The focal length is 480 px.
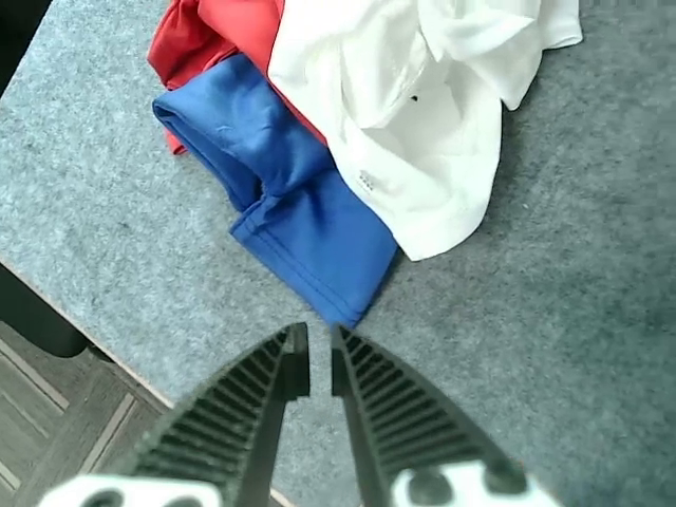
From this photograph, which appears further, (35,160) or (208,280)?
(35,160)

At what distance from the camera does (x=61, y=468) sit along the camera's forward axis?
1.124 metres

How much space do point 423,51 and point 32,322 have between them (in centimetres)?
75.3

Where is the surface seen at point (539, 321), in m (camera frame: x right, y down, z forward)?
(0.109, 0.036, 0.257)

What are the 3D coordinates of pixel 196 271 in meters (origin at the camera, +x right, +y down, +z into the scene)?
(-0.093, 0.012, 0.317)

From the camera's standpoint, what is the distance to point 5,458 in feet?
3.824

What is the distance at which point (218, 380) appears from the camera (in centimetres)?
10.4

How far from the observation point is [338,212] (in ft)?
0.941

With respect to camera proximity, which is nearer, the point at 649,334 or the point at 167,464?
the point at 167,464

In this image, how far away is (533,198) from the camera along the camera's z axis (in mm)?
265

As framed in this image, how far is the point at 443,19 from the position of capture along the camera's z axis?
188 millimetres

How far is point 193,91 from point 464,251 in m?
0.169

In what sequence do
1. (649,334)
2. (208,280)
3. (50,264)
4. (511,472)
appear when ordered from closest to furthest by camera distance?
(511,472) → (649,334) → (208,280) → (50,264)

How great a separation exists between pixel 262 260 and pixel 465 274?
4.88 inches

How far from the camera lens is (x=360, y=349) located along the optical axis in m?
0.118

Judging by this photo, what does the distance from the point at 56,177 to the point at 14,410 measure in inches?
43.18

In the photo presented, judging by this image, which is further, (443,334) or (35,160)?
(35,160)

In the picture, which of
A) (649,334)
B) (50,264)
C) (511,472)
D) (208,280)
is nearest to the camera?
(511,472)

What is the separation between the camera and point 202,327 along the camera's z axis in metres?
0.312

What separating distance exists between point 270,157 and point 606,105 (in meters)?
0.183

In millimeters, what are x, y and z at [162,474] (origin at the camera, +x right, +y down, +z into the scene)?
(-29, 36, 79)

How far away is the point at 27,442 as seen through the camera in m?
1.153

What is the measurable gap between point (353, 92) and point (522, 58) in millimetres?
99
